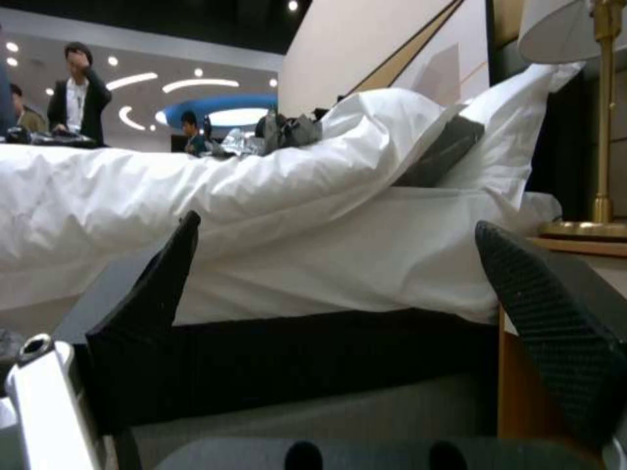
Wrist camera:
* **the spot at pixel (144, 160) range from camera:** 0.543 meters
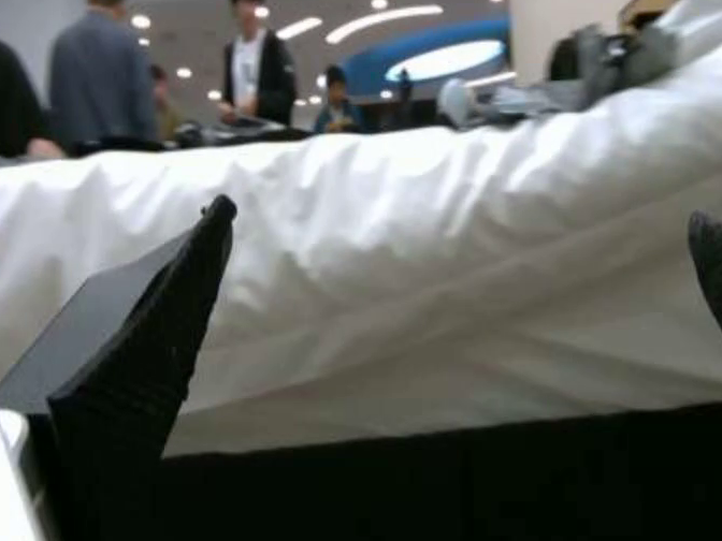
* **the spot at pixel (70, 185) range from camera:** 0.486 meters
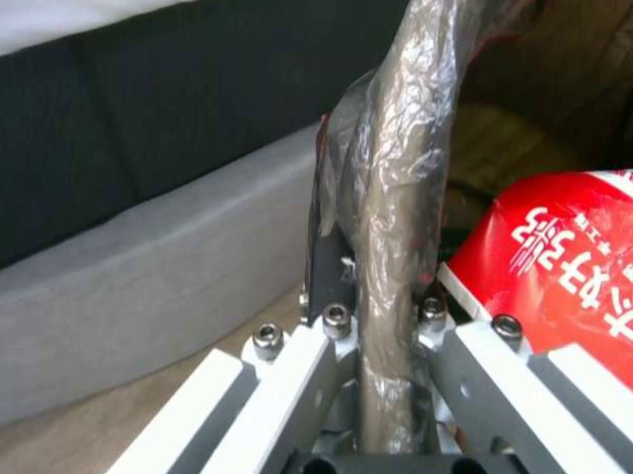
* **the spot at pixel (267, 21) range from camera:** 0.293 meters
